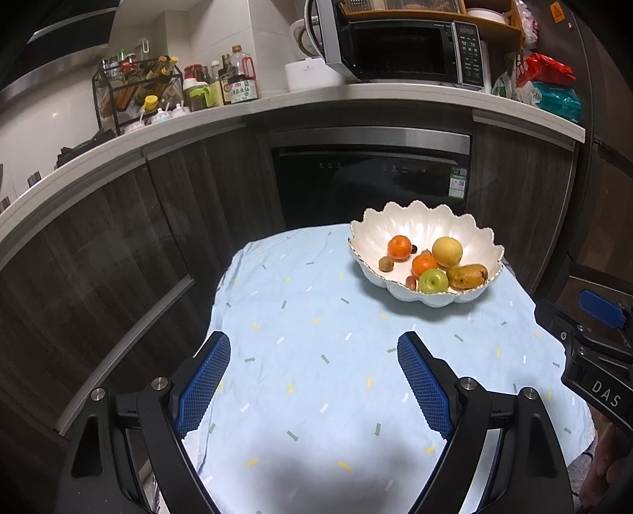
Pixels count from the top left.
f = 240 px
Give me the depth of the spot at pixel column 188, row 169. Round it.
The depth is 50 centimetres.
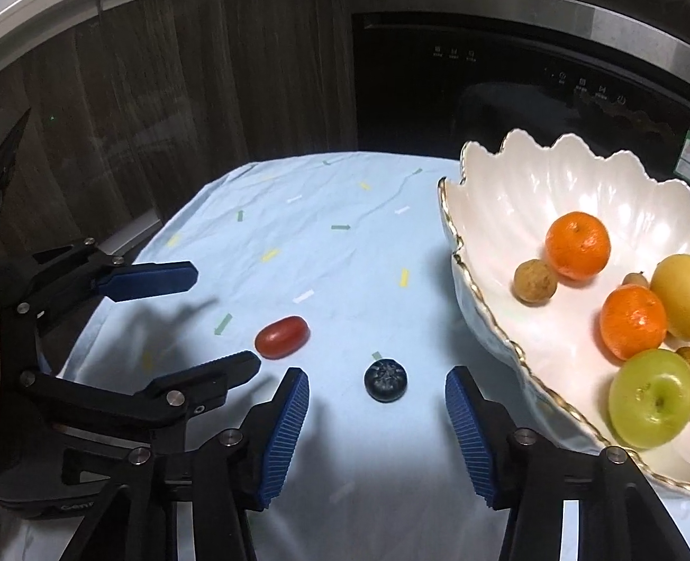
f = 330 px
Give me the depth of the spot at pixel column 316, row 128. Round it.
The depth is 58 centimetres.
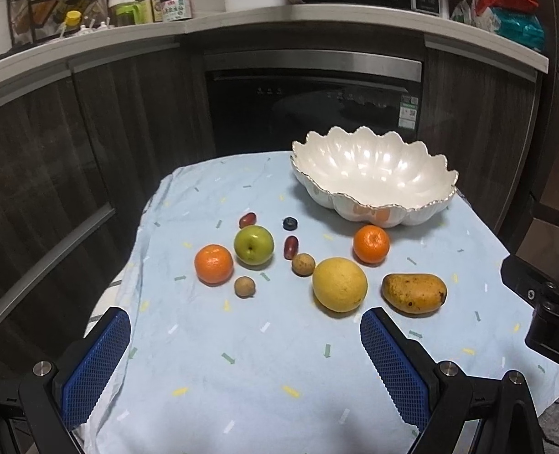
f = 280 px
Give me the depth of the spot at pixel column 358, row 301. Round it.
The depth is 26 centimetres.
